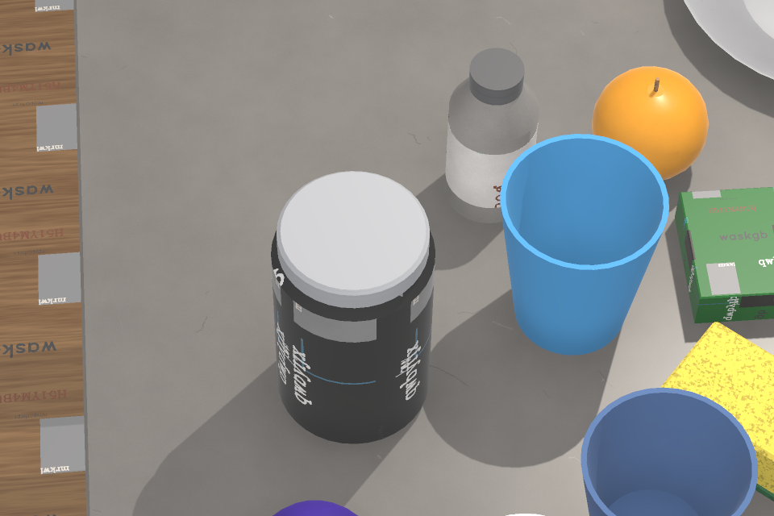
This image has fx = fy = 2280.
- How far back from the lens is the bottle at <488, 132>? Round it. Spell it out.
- four feet
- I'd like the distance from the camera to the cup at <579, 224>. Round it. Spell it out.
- four feet
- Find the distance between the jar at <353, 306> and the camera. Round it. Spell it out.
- four feet
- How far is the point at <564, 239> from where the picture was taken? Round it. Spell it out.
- four feet
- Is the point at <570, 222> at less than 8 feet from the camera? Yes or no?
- yes
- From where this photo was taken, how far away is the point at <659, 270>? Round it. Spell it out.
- four feet
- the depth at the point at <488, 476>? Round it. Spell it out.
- four feet
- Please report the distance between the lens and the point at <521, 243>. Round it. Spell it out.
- four feet
